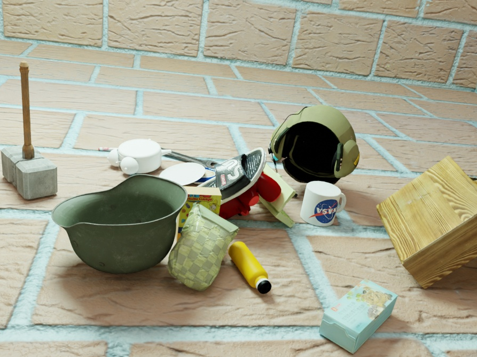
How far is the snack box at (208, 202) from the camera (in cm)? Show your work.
Opposite edges: (217, 188), (178, 238)
Real size ≈ 14.5 cm
Size in the image = √((217 − 178)² + (238 − 188)²) = 63 px
Focal length ≈ 490 px
Depth = focal length × real size / size in the image = 490 × 14.5 / 63 = 112.8 cm
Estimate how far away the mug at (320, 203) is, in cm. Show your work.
Opposite edges: (301, 203), (346, 203)
Real size ≈ 11.9 cm
Size in the image = 346 − 301 = 45 px
Depth = focal length × real size / size in the image = 490 × 11.9 / 45 = 129.6 cm
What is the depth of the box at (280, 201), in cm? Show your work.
Opposite edges: (266, 163), (291, 227)
Real size ≈ 18.0 cm
Size in the image = √((291 − 266)² + (227 − 163)²) = 69 px
Depth = focal length × real size / size in the image = 490 × 18.0 / 69 = 127.8 cm
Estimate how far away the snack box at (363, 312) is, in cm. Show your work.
Opposite edges: (382, 286), (331, 341)
Real size ≈ 14.2 cm
Size in the image = √((382 − 331)² + (341 − 286)²) = 75 px
Depth = focal length × real size / size in the image = 490 × 14.2 / 75 = 92.8 cm
